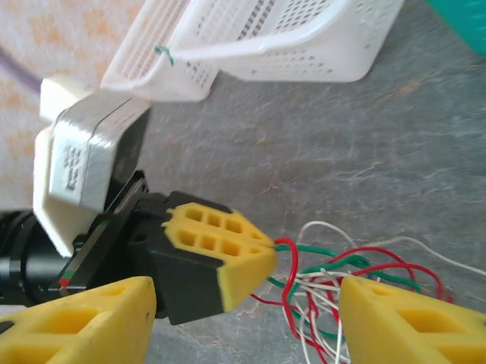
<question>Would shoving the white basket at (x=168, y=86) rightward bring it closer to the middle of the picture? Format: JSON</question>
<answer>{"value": "yes"}</answer>
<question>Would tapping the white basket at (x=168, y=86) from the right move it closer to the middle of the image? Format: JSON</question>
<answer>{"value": "no"}</answer>
